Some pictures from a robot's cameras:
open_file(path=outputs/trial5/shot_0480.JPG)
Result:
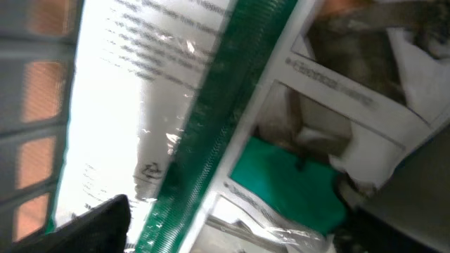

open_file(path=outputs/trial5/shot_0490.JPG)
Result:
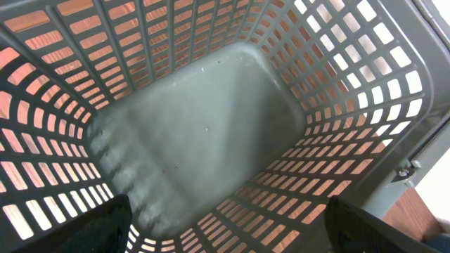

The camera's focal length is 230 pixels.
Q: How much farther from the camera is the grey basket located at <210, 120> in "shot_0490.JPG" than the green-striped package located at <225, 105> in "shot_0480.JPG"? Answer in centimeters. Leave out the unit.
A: 28.0
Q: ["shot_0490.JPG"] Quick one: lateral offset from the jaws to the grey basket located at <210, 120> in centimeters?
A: left 2.4
